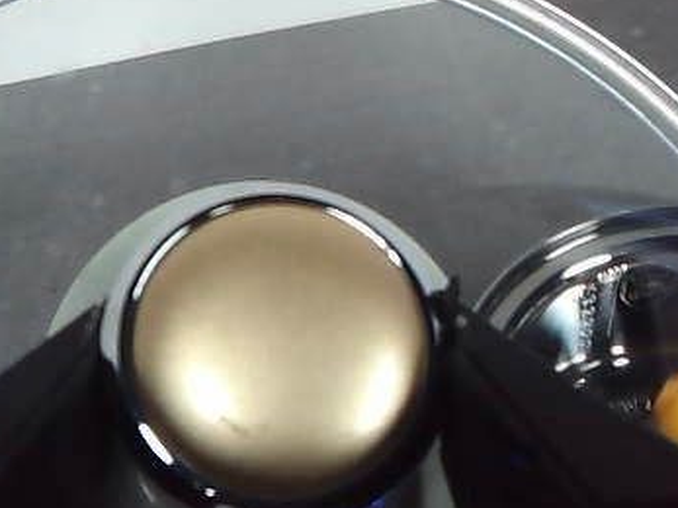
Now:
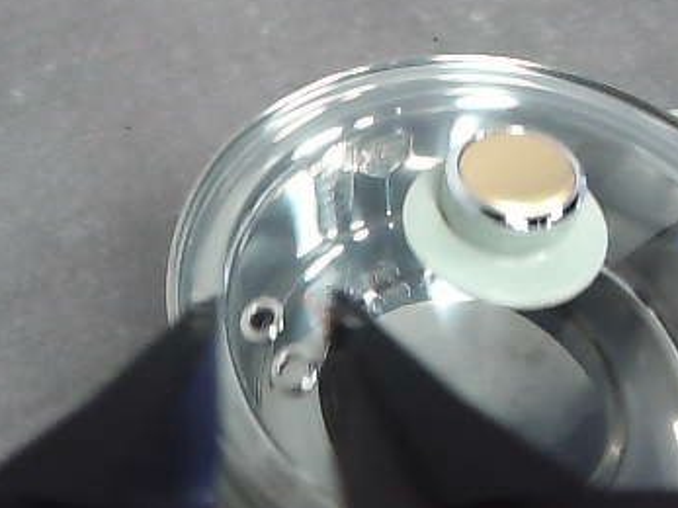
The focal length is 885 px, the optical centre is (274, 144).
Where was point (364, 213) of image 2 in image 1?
[625, 339]
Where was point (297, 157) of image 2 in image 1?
[557, 275]
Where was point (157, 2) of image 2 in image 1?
[408, 111]
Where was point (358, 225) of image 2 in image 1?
[619, 351]
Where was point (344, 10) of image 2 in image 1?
[597, 128]
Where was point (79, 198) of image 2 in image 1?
hidden
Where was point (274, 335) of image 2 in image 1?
hidden
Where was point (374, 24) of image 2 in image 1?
[628, 144]
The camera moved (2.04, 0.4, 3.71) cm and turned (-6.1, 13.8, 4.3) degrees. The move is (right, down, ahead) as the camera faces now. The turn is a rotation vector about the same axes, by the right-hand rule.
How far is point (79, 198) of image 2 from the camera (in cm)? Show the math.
Match in image 1: hidden, so can't triangulate
Estimated depth ~ 55.8 cm
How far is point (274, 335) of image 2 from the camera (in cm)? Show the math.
Match in image 1: hidden, so can't triangulate
Estimated depth ~ 36.9 cm
